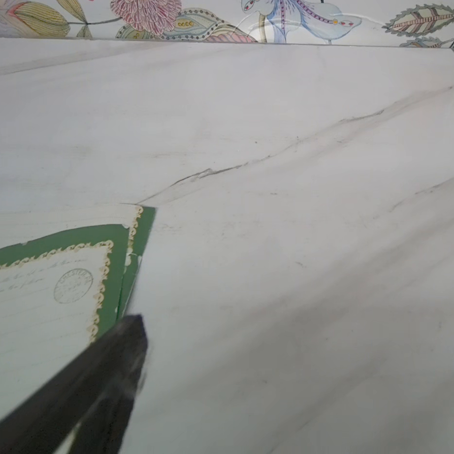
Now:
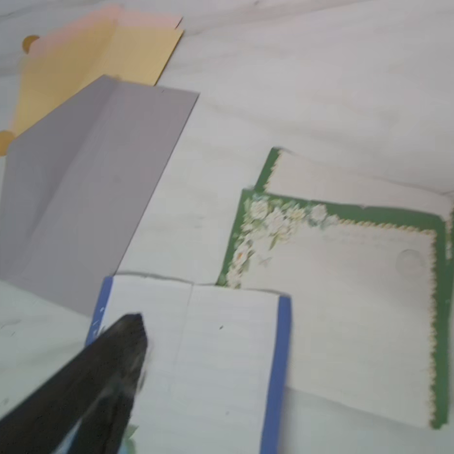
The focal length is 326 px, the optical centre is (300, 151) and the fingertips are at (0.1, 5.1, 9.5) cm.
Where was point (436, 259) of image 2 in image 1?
[109, 270]
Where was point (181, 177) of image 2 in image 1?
out of view
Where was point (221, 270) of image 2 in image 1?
out of view
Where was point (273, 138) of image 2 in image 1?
out of view
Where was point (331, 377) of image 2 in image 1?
out of view
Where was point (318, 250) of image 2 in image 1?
out of view
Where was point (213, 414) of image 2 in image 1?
out of view
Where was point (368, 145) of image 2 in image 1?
[49, 180]
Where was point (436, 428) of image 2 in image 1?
out of view
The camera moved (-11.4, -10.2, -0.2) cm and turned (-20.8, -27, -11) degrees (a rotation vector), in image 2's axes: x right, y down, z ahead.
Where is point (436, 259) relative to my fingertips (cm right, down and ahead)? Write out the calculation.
Match in image 1: (109, 270)
Lens distortion: small
Corrected for the turn = (109, 270) rotated by (20.8, 27, 11) degrees = (280, 120)
Parallax in x = 280 - 436 = -156 px
Pixels from centre = 280 - 300 = -20 px
Depth = (focal length * move right - pixels from centre * move ahead) / parallax = (326 * (-11.4) - (-20) * (-0.2)) / (-156) = (-3716.4 - 4) / (-156) = -3720.4 / (-156) = 23.8 cm
Right of the camera ≈ 10.0 cm
Down from the camera ≈ 7.4 cm
Offset = (right, down, depth) - fingertips = (10.0, 7.4, 23.8) - (0.1, 5.1, 9.5) = (9.9, 2.3, 14.3) cm
Between the fingers? no
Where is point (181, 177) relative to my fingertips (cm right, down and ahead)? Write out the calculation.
Match in image 1: out of view, so can't triangulate
Depth ≈ 32.5 cm
Right of the camera ≈ -11.9 cm
Down from the camera ≈ 2.4 cm
Offset = (right, down, depth) - fingertips = (-11.9, 2.4, 32.5) - (0.1, 5.1, 9.5) = (-12.0, -2.7, 23.0) cm
Between the fingers? no
